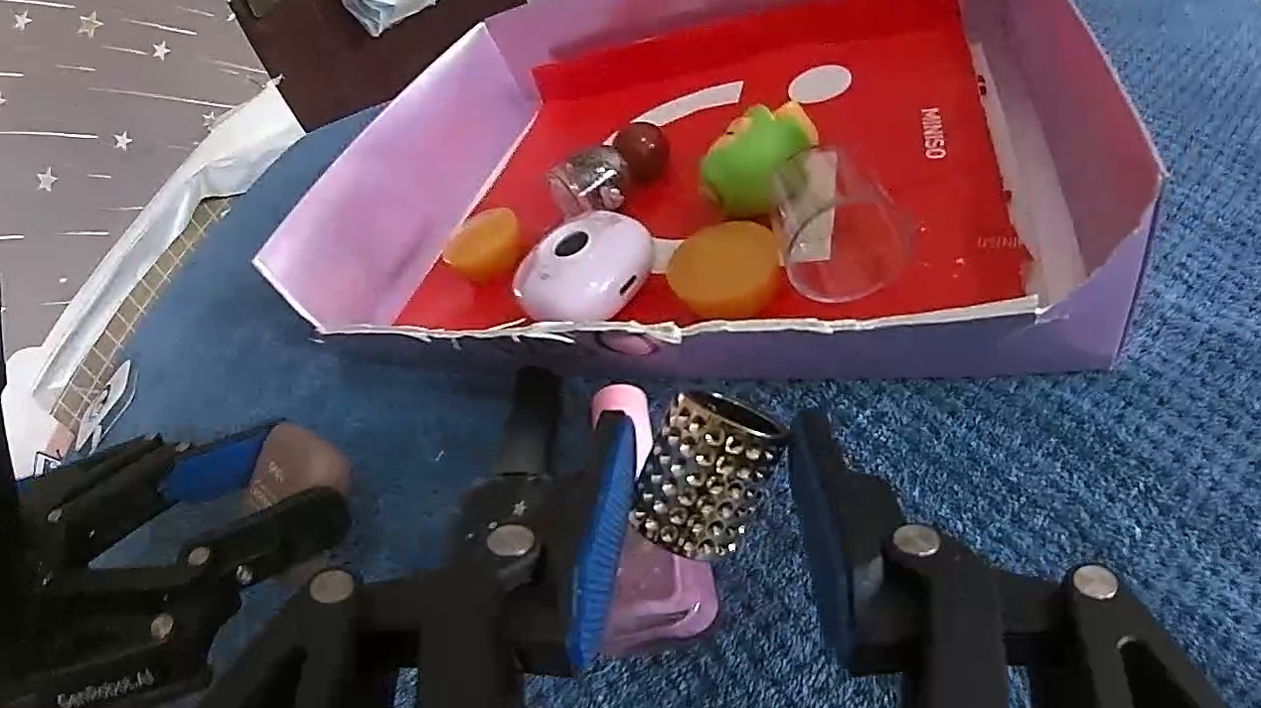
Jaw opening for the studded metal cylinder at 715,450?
23 mm.
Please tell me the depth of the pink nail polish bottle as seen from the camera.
123 mm.
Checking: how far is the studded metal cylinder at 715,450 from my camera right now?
112 mm.
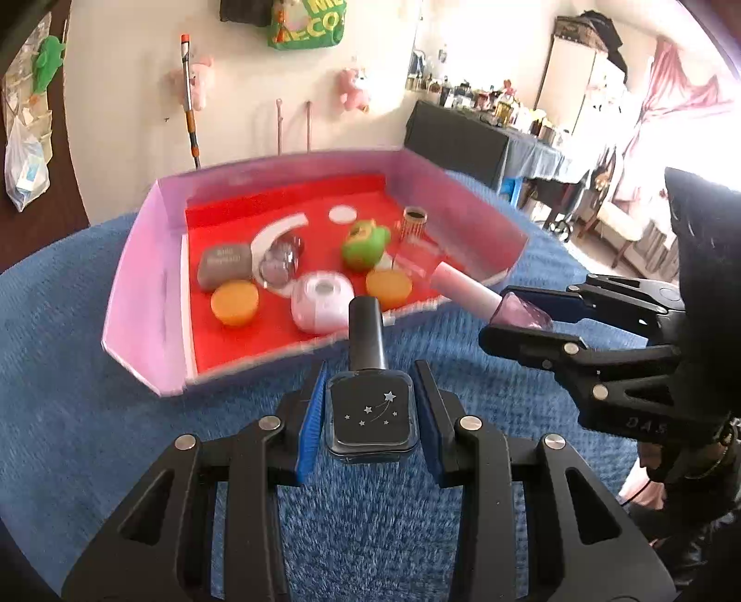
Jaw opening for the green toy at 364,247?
35 mm.
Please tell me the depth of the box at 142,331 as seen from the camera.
146 mm.
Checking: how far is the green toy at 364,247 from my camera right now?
243 mm.
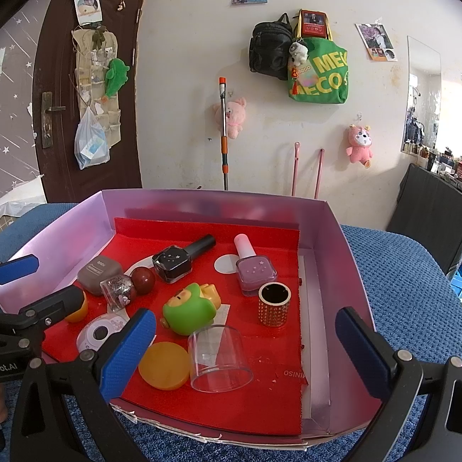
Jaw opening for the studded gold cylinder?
23 mm.
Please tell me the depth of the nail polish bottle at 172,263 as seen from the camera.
211 mm.
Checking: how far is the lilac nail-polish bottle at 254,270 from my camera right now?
204 mm.
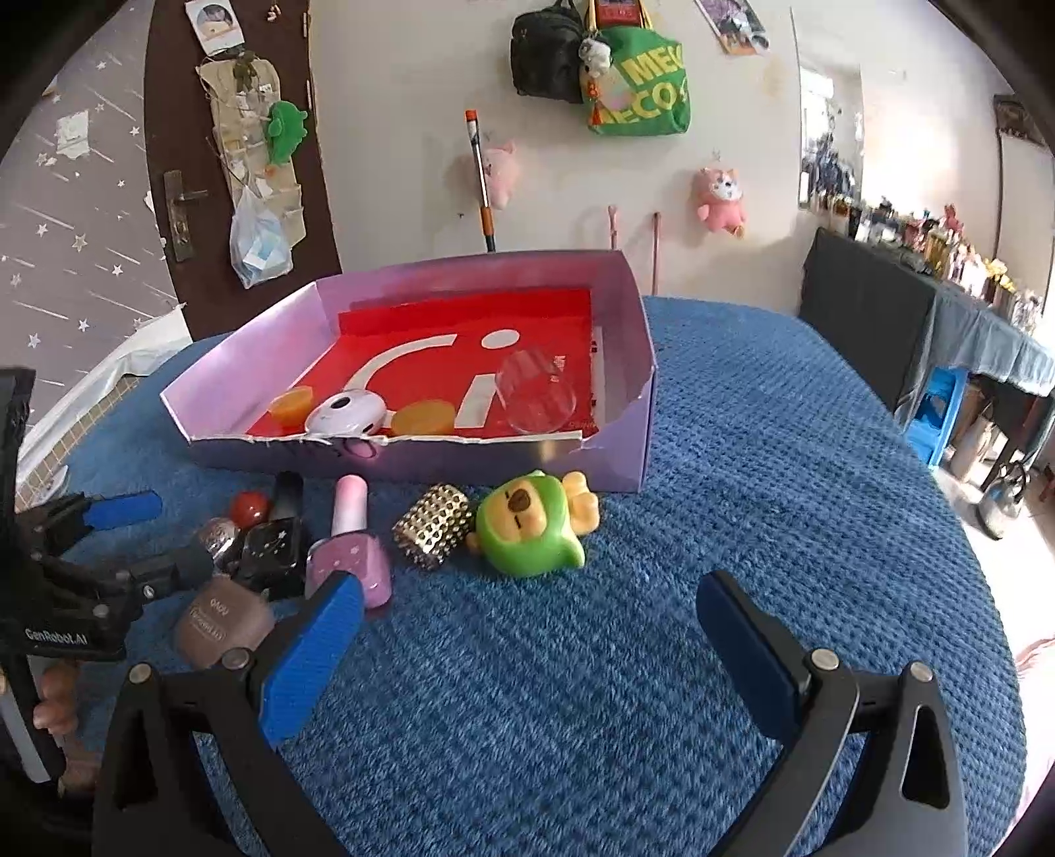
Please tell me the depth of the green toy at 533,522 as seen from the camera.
145 mm.
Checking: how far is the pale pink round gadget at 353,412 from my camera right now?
224 mm.
